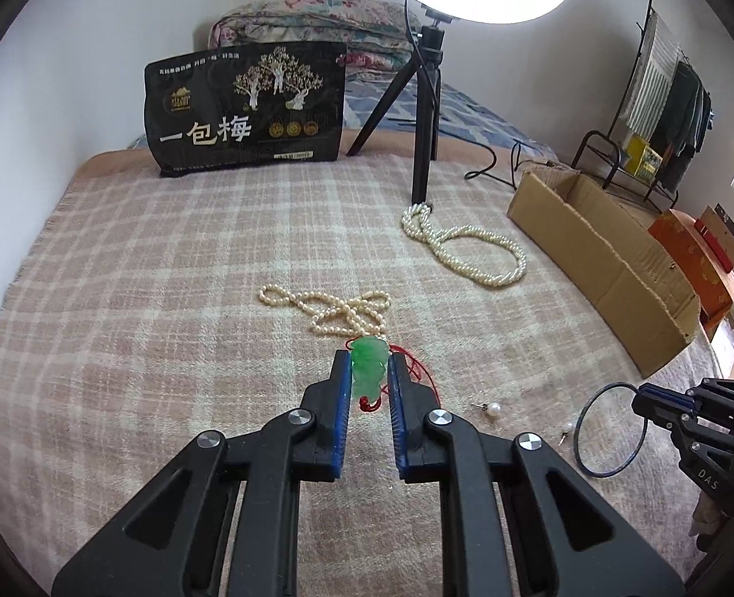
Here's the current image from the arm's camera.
Input: Tell me the distance between the camera and pixel (469, 206).
Output: 30.4 centimeters
Input: is pixel (590, 171) behind pixel (285, 405) depth-wise
(Y/N)
Output: Y
Input: depth from camera for pixel (598, 388)
Output: 17.6 centimeters
Input: What's the camera's distance to pixel (235, 109)?
Output: 24.9 centimeters
Input: Pixel (115, 306) is how far from the camera?
Output: 16.1 centimeters
